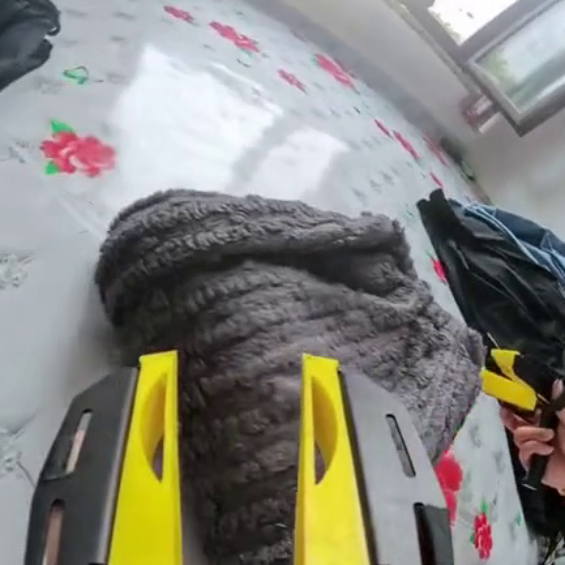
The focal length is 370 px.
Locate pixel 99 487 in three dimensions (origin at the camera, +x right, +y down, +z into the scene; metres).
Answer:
(-0.039, 0.043, 0.064)

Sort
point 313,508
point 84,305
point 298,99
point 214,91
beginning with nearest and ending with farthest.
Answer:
point 313,508 < point 84,305 < point 214,91 < point 298,99

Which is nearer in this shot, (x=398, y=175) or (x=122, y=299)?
(x=122, y=299)

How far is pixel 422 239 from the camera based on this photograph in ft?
2.66

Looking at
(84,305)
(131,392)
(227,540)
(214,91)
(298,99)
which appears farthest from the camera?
(298,99)

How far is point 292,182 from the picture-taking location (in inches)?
22.06

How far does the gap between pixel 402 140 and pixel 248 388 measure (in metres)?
1.33

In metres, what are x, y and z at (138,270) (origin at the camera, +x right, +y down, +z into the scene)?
(-0.081, -0.009, 0.200)

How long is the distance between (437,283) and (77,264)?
2.211 feet

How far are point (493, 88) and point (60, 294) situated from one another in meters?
2.21

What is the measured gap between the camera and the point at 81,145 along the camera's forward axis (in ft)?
1.11

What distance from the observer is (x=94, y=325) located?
0.796ft

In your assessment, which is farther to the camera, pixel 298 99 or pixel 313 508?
pixel 298 99

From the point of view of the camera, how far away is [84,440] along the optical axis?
0.07m

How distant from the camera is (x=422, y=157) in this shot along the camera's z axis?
1.36m

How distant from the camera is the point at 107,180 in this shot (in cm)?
33.4

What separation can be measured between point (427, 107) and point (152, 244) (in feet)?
6.80

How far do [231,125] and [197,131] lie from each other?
0.08 meters

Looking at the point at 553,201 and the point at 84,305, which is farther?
the point at 553,201

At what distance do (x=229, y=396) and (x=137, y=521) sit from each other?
0.12 metres

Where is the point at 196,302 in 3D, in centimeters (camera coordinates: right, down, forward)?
(-4.6, 1.0, 19.5)

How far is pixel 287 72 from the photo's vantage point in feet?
2.95

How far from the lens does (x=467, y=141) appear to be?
2.06m
